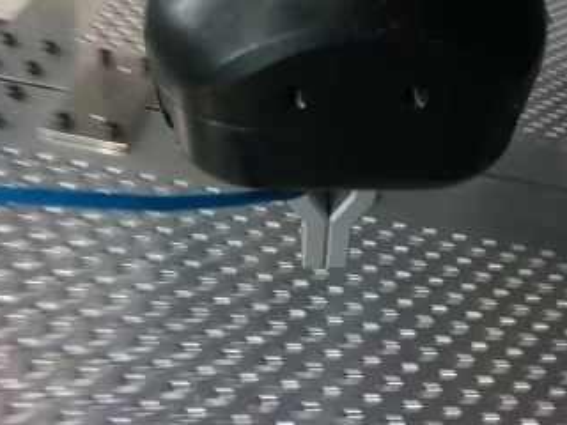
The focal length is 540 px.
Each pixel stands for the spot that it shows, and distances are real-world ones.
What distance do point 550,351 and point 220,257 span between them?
18.8 cm

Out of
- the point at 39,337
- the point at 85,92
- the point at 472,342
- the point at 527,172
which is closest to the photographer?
the point at 39,337

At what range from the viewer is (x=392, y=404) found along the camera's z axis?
0.254 metres

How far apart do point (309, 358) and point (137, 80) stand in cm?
23.9

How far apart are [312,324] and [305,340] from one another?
11mm

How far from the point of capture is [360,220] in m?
0.338

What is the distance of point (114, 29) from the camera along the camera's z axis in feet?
1.433

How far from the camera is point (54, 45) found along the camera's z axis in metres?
0.406

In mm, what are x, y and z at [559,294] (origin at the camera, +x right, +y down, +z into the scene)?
(166, 50, 323)

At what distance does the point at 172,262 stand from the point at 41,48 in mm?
219

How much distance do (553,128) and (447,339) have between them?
26.2cm

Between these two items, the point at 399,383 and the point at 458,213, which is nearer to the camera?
the point at 399,383

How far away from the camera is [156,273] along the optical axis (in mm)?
280

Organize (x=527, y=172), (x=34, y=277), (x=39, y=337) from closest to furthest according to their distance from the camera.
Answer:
1. (x=39, y=337)
2. (x=34, y=277)
3. (x=527, y=172)

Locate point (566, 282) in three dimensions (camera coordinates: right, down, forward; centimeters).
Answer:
(17.4, 4.3, 33.2)

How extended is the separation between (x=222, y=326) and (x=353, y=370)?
68 mm

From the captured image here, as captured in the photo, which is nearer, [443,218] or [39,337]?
[39,337]

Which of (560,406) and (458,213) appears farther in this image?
(458,213)

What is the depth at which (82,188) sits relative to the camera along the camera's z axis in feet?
1.025

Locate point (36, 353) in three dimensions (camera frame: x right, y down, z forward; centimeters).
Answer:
(-10.9, 6.2, 23.8)

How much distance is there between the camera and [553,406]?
0.885 feet

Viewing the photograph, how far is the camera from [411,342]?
0.918ft

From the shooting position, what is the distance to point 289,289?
11.37 inches
